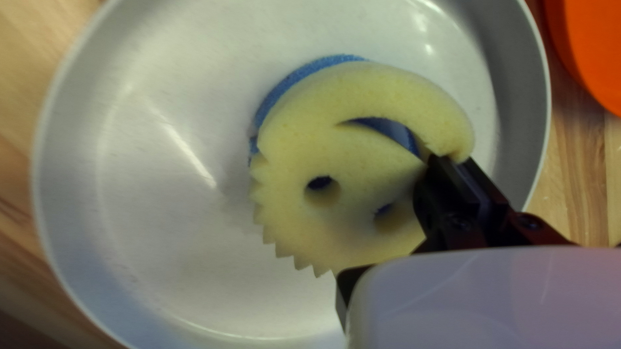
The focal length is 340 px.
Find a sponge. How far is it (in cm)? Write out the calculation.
Location: (335, 174)
Edge pixels: (293, 260), (398, 69)
Size in pixels = sqrt((398 - 293)**2 + (260 - 69)**2) = 218 px
True size ~ 9.5 cm
Depth = focal length * true size / size in pixels = 340 * 9.5 / 218 = 14.8 cm
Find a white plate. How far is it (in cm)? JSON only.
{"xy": [173, 276], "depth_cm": 18.7}
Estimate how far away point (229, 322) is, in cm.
21.1
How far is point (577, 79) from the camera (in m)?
0.188
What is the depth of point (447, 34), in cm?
17.1
